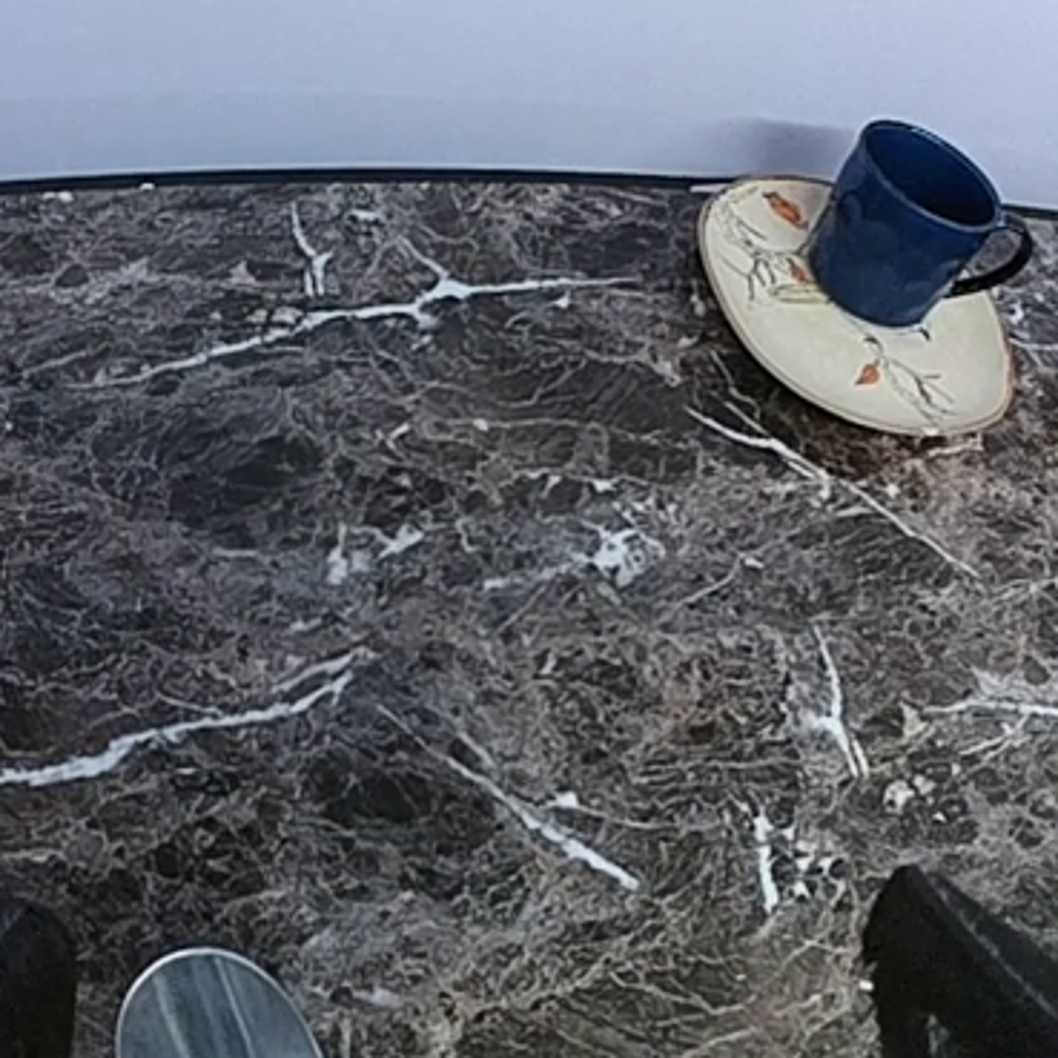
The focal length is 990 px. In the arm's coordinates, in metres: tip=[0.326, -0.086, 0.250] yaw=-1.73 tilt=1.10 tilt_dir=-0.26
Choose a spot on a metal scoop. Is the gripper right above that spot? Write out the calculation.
Metal scoop: pixel (219, 1045)
Spot straight below the gripper: (333, 1053)
Gap right in the image ≈ -0.034 m
Gap up in the image ≈ -0.002 m
Image right, in the arm's axes = (cos(yaw), sin(yaw)) = (cos(-1.73), sin(-1.73)) = (-0.159, -0.987)
Image up, in the arm's axes = (-sin(yaw), cos(yaw)) = (0.987, -0.159)
Move = gap right · image right + gap up · image up = -0.034 · (-0.159, -0.987) + (-0.002) · (0.987, -0.159) = (0.003, 0.034) m
Goal = tip + move = (0.326, -0.086) + (0.003, 0.034) = (0.329, -0.052) m
Distance to move = √(0.003² + 0.034²) = 0.034 m
Lined up (within 0.02 m)? 0.034 ≥ 0.02, so no
